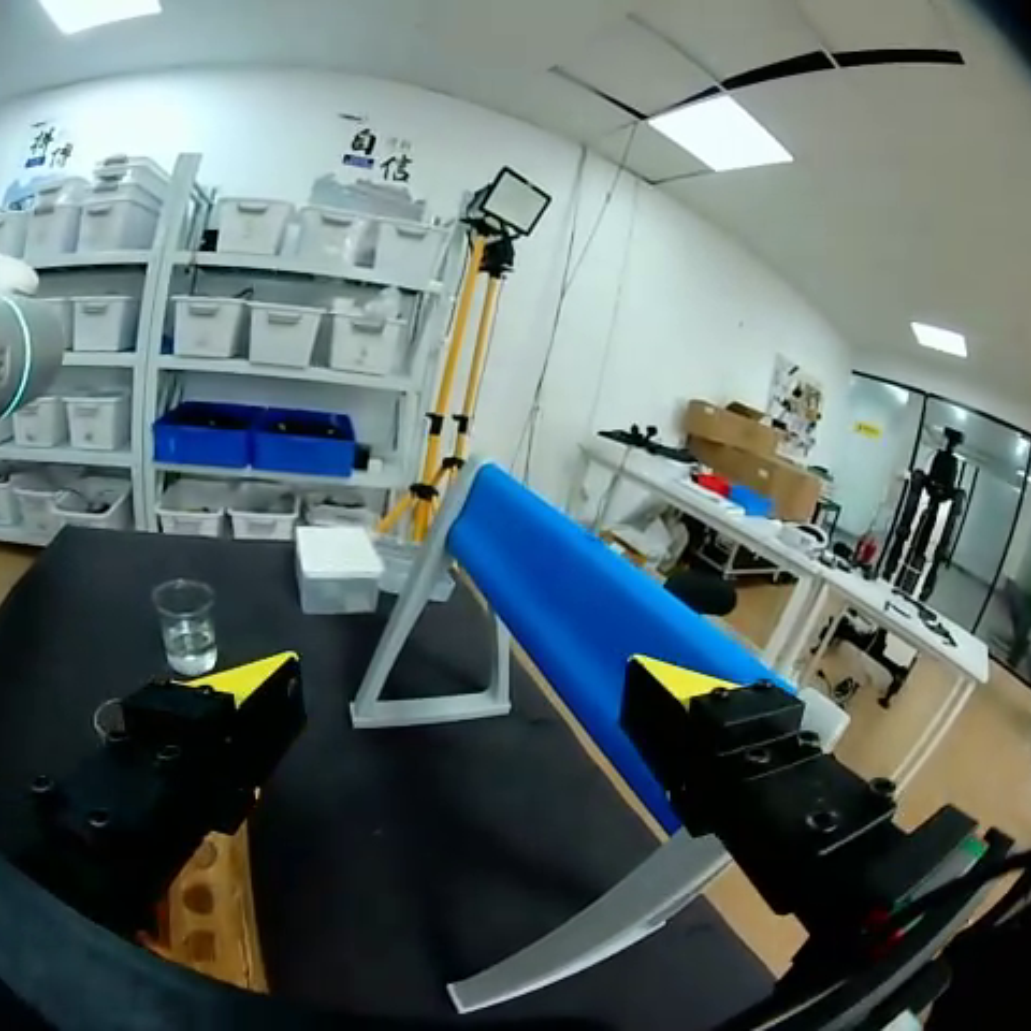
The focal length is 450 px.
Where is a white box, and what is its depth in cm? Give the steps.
Position in the image: (340, 563)
Opposite edges: (295, 569), (385, 569)
Span in the image = 385 - 295 = 90 px
Actual span ≈ 11.5 cm
Depth = focal length × actual span / span in the image = 450 × 11.5 / 90 = 57.5 cm
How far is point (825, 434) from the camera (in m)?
3.973
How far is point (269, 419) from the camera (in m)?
1.990
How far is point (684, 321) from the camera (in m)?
2.807
